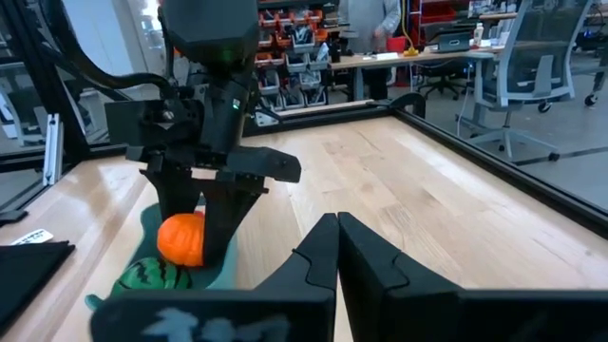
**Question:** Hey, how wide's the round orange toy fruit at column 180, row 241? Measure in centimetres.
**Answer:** 3.9 centimetres wide.

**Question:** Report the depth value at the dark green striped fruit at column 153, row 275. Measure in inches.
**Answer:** Close to 9.6 inches.

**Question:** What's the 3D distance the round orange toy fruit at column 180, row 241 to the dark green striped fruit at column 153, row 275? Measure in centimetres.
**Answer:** Estimated: 3.3 centimetres.

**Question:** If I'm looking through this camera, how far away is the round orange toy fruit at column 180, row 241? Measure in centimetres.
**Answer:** Looks like 25.1 centimetres.

